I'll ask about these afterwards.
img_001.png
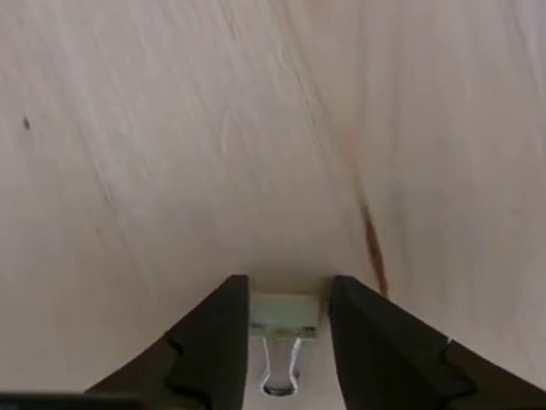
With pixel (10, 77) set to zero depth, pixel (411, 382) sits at -2.1 cm.
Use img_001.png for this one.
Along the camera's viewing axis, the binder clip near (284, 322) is 9.5 cm out.
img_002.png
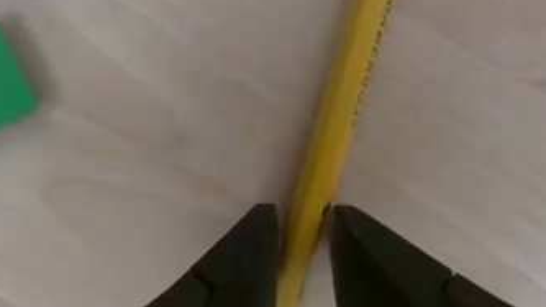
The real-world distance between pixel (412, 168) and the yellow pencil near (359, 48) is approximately 2.5 cm.
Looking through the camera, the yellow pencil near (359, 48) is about 9.6 cm away.
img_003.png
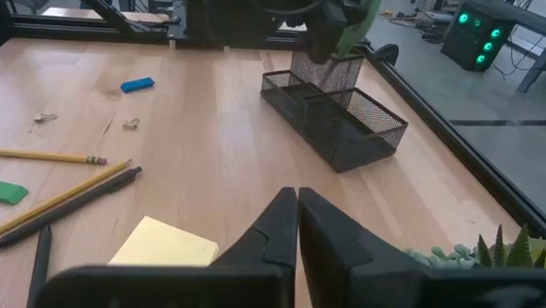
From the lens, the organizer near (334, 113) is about 47.9 cm away.
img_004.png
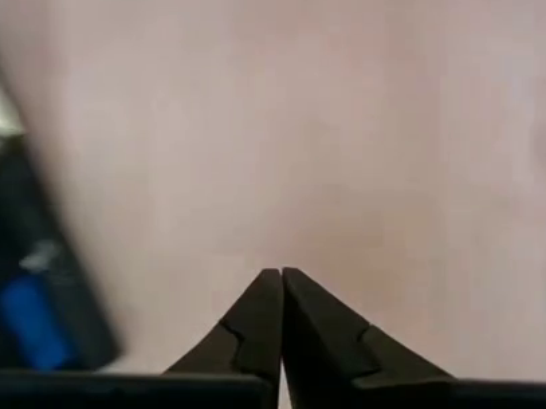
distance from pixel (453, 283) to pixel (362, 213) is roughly 5.3 cm
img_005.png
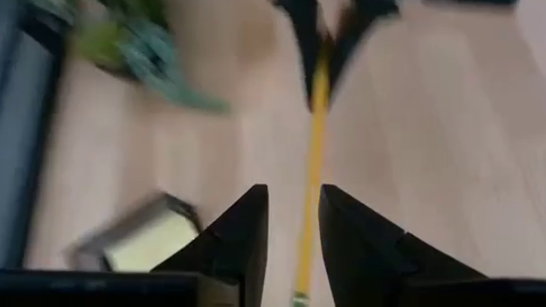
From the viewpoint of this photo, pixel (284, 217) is 33.1 cm away.
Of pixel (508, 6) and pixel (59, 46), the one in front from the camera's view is pixel (508, 6).
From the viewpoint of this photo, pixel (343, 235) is 8.3 cm away.
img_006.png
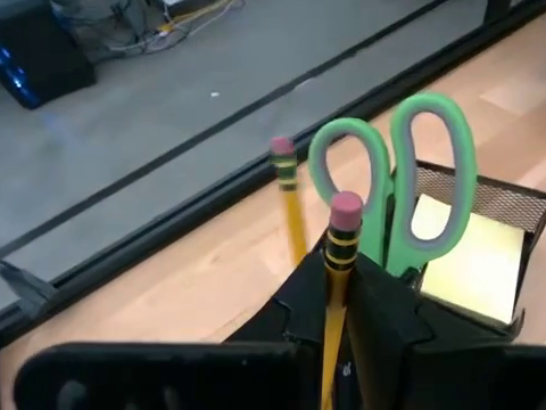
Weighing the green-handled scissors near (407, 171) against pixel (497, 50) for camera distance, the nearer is the green-handled scissors near (407, 171).
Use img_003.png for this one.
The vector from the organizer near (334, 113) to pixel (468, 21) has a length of 342.0 cm.
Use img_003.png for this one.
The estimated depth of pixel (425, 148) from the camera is 46.0 cm.
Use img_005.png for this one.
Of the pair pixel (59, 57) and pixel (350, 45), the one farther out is pixel (59, 57).
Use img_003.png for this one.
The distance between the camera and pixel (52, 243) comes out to 27.5 cm.
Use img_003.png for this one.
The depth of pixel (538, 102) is 273.7 cm.
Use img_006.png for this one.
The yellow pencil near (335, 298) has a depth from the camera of 9.3 cm.
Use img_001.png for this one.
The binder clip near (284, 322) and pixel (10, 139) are 6.3 cm apart.
